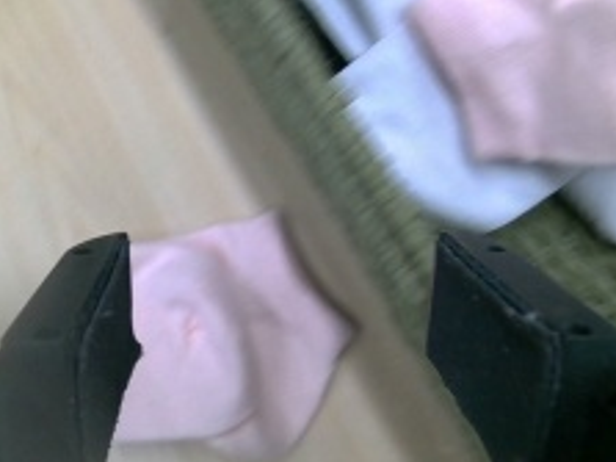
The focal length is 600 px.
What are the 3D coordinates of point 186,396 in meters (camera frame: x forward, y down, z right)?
(0.245, 0.069, -0.051)

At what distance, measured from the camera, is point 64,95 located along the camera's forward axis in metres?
0.268

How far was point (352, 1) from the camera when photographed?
9.09 inches

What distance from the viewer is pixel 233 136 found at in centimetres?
25.8

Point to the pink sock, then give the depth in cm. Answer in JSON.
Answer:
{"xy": [225, 330], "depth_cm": 24.9}

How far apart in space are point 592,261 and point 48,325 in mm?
214

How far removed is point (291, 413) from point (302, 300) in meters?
0.046

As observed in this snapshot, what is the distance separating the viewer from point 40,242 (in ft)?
0.852

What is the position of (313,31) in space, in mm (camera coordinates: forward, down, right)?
(250, -82, 1)

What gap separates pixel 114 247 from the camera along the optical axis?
9.4cm

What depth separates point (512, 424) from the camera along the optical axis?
81 mm

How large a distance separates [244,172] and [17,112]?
11.4cm

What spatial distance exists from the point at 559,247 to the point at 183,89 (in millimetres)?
165

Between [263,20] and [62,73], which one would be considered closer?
[263,20]

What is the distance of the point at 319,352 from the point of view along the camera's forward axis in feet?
0.800

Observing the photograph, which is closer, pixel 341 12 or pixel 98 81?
pixel 341 12

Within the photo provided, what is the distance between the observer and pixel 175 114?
26.2cm

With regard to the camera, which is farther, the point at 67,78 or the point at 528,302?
the point at 67,78
